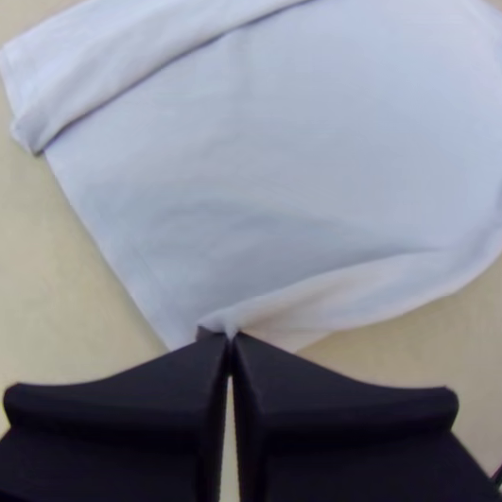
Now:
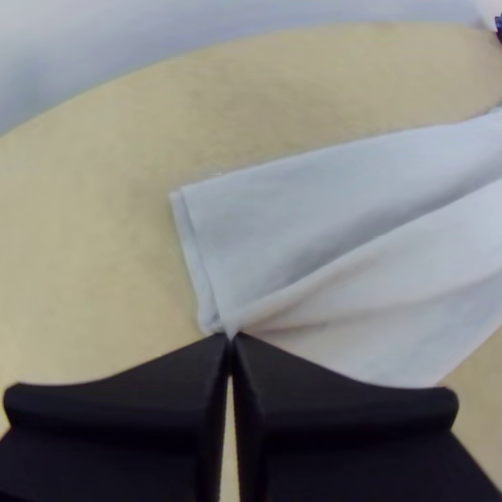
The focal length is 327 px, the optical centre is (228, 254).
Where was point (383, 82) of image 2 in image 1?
out of view
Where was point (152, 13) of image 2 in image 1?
out of view
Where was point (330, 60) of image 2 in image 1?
out of view
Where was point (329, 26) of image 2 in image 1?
out of view
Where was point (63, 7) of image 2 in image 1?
out of view
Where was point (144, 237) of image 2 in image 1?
out of view
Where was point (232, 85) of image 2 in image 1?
out of view
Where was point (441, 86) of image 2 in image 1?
out of view
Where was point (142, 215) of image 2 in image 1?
out of view
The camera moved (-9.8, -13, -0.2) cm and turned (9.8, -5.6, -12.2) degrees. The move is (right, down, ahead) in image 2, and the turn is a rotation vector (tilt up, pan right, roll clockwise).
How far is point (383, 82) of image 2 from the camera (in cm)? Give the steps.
Match in image 1: out of view, so can't triangulate
Estimated depth ≈ 29.6 cm
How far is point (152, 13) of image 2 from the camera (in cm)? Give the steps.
Match in image 1: out of view, so can't triangulate
Estimated depth ≈ 29.7 cm
